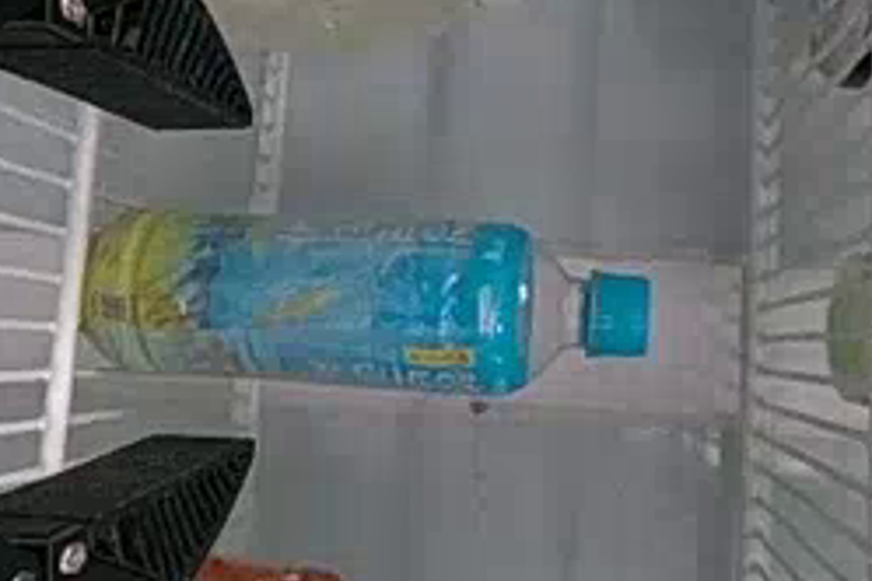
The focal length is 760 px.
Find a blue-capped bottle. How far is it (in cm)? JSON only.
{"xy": [432, 306], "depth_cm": 25.5}
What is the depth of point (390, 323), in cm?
25.7
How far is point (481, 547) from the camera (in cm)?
43.4
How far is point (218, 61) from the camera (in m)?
0.186
